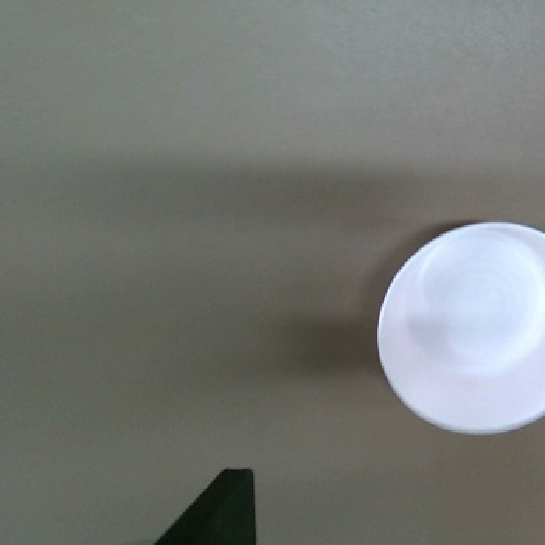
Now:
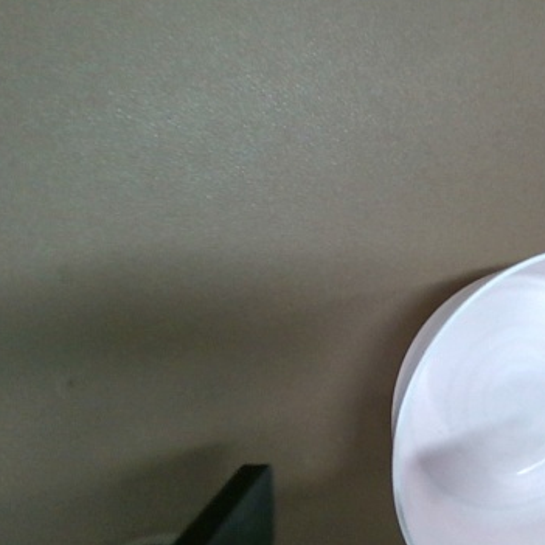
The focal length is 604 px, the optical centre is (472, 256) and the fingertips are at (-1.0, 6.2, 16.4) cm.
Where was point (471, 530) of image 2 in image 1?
[429, 371]
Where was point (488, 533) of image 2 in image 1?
[440, 377]
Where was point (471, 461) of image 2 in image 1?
[439, 332]
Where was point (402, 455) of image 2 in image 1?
[394, 314]
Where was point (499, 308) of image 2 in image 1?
[476, 246]
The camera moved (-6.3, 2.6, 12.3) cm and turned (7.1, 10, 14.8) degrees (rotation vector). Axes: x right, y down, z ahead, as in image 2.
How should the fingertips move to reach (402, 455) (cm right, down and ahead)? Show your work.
Match in image 1: (394, 314)
Lens distortion: small
Without the rotation = (394, 314) rotated by (-7.1, -10, -14.8) degrees = (310, 427)
Shift in x = 310 - 402 = -92 px
Pixels from centre = 310 - 472 = -162 px
Depth = (focal length * move right - pixels from centre * move ahead) / shift = (604 * (-6.3) - (-162) * 12.3) / (-92) = (-3805.2 - (-1992.6)) / (-92) = -1812.6 / (-92) = 19.7 cm
Right of the camera = (x - centre x) * depth / focal length = (402 - 472) * 19.7 / 604 = -2.3 cm
Down from the camera = (y - centre y) * depth / focal length = (455 - 256) * 19.7 / 604 = 6.5 cm
Offset = (right, down, depth) - fingertips = (-2.3, 6.5, 19.7) - (-1.0, 6.2, 16.4) = (-1.3, 0.3, 3.3) cm
Between the fingers? no
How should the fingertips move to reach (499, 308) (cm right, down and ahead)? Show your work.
Match in image 1: (476, 246)
Lens distortion: small
Without the rotation = (476, 246) rotated by (-7.1, -10, -14.8) degrees = (377, 334)
Shift in x = 377 - 499 = -122 px
Pixels from centre = 377 - 472 = -95 px
Depth = (focal length * move right - pixels from centre * move ahead) / shift = (604 * (-6.3) - (-95) * 12.3) / (-122) = (-3805.2 - (-1168.5)) / (-122) = -2636.7 / (-122) = 21.6 cm
Right of the camera = (x - centre x) * depth / focal length = (499 - 472) * 21.6 / 604 = 1.0 cm
Down from the camera = (y - centre y) * depth / focal length = (308 - 256) * 21.6 / 604 = 1.9 cm
Offset = (right, down, depth) - fingertips = (1.0, 1.9, 21.6) - (-1.0, 6.2, 16.4) = (2.0, -4.3, 5.2) cm
Between the fingers? no
